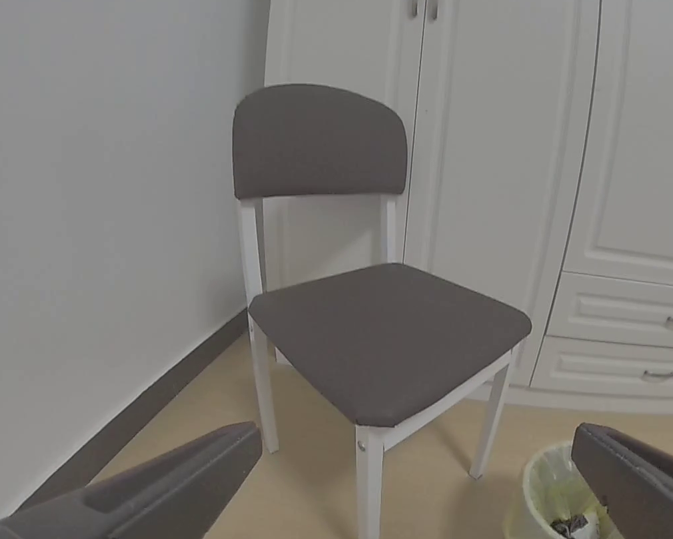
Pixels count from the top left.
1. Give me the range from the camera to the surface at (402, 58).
I'd say 70.1 cm.
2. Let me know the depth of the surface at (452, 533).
About 56.9 cm from the camera.
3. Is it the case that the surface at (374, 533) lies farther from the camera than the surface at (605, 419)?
No.
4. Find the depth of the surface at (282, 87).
I'd estimate 56.6 cm.
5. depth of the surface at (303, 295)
Roughly 62.0 cm.
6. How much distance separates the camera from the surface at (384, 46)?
70.5 cm, roughly.
